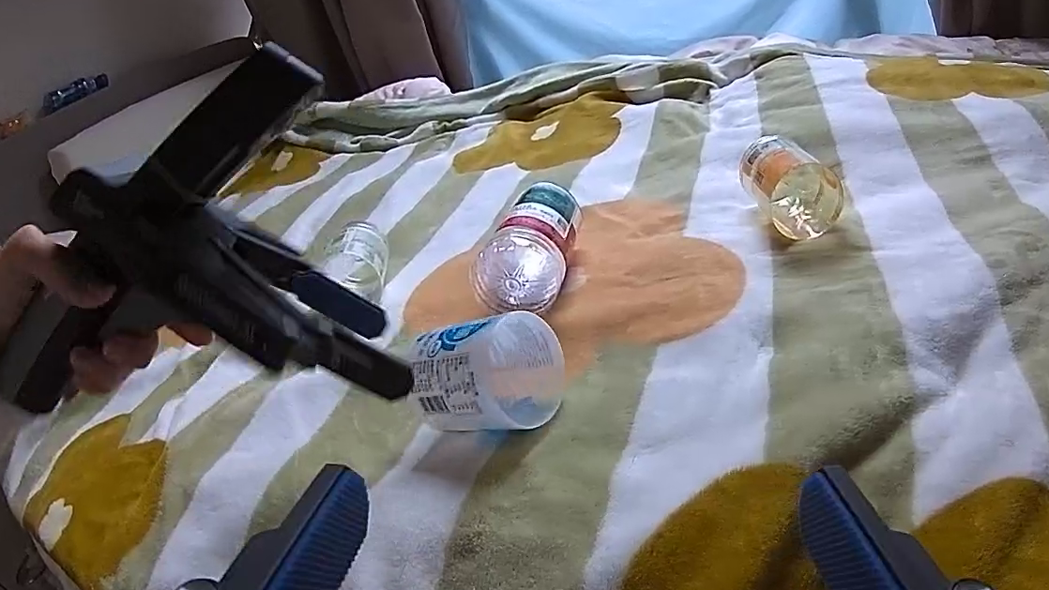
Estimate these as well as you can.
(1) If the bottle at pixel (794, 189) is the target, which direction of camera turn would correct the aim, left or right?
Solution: right
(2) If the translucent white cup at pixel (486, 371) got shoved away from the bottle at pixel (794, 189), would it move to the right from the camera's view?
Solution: no
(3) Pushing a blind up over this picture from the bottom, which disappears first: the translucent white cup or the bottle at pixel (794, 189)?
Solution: the translucent white cup
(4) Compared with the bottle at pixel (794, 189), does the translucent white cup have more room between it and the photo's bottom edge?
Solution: no
